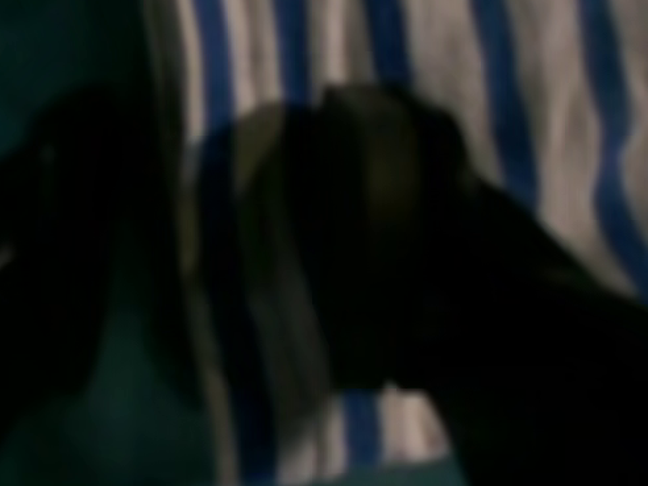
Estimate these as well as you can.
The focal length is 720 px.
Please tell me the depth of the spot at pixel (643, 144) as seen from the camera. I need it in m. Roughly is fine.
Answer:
~0.13 m
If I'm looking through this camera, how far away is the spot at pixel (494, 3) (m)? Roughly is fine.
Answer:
~0.12 m
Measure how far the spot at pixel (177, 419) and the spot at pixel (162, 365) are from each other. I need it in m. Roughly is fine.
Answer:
~0.01 m
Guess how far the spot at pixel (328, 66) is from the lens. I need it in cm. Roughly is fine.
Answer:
~11 cm
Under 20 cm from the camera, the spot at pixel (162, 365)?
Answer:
yes
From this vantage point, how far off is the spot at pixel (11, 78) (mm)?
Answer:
~107 mm
